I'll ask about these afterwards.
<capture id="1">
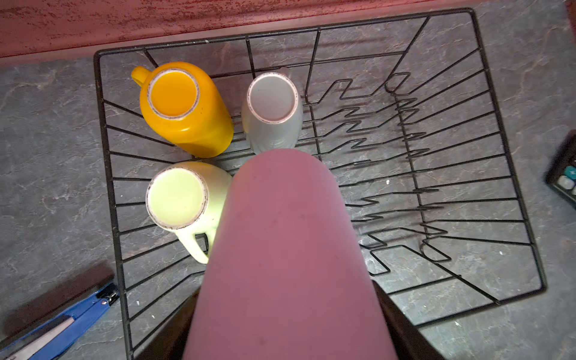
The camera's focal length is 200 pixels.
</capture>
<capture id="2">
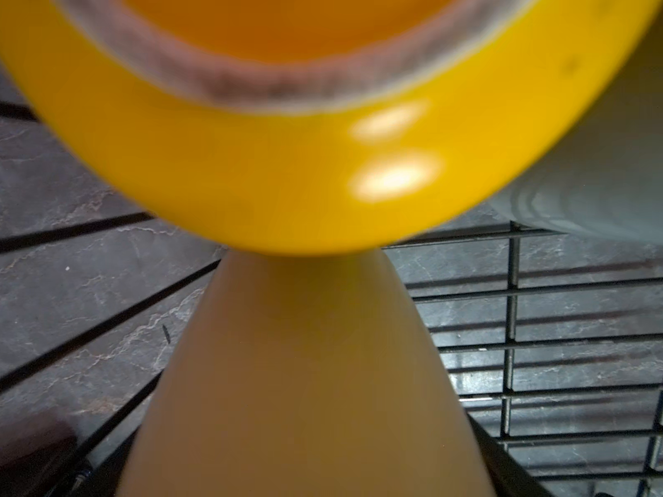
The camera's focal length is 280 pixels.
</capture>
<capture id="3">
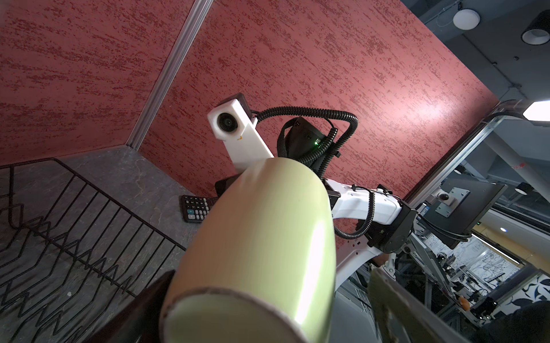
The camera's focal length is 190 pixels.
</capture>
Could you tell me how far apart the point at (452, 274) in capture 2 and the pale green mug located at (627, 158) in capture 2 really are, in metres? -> About 0.095 metres.
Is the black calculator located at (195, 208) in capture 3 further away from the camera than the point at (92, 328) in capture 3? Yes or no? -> yes
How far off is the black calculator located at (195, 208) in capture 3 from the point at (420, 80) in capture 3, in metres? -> It comes to 0.891 metres.
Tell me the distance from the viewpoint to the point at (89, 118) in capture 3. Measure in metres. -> The point at (89, 118) in capture 3 sits about 0.542 metres away.
